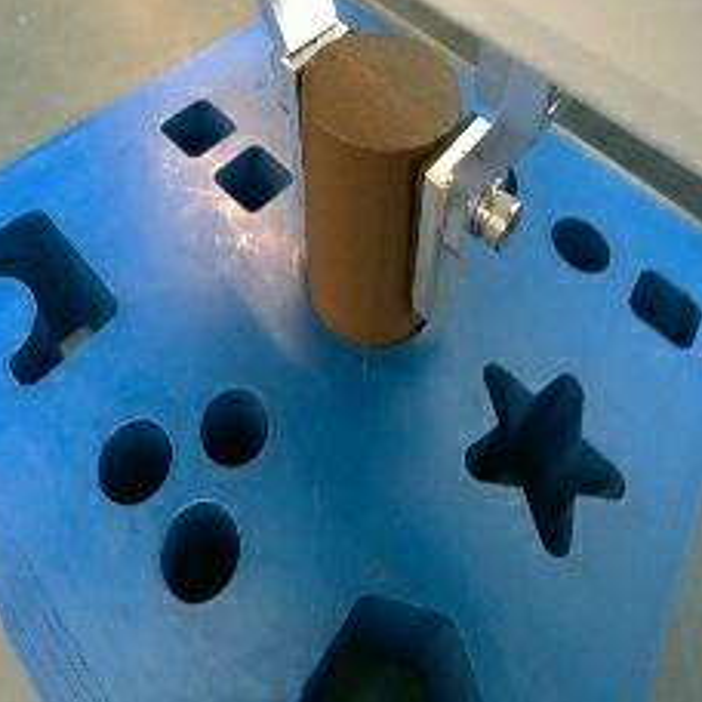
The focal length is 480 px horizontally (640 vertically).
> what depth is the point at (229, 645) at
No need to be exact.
0.11 meters
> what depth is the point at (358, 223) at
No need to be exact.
0.11 meters
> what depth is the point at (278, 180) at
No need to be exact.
0.19 meters
